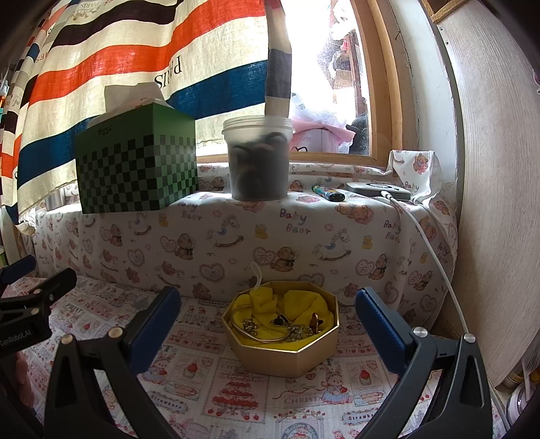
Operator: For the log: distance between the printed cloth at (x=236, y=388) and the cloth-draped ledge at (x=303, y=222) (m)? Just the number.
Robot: 0.189
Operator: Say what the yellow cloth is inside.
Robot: The yellow cloth is in a light brown, many-sided box.
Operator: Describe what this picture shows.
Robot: Black gripper fingers face a brown box holding yellow cloth and some small metal items, on a surface with a printed cover, with a raised ledge and a window behind.
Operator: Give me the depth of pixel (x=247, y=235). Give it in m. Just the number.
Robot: 0.250
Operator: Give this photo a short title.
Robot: Box of Yellow Cloth by a Window
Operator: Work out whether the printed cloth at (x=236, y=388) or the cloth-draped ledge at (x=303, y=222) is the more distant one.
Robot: cloth-draped ledge
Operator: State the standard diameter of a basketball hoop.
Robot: 18 inches (about 46 cm)
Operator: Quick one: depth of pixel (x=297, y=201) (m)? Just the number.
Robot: 0.246
